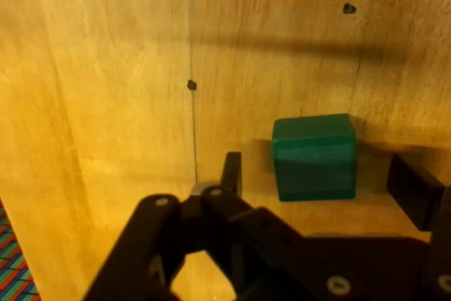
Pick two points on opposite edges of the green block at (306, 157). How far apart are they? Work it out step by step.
Real size ≈ 3.9 cm
Edge pixels: (273, 159), (355, 155)
Apparent size = √((355 - 273)² + (159 - 155)²) = 82 px
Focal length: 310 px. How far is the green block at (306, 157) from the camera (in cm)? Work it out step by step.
Depth = focal length × real size / apparent size = 310 × 3.9 / 82 = 14.7 cm
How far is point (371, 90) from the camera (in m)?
0.16
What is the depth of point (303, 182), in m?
0.15
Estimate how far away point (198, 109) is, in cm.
17.8
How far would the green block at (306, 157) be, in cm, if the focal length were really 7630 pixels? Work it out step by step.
Depth = focal length × real size / apparent size = 7630 × 3.9 / 82 = 362.9 cm
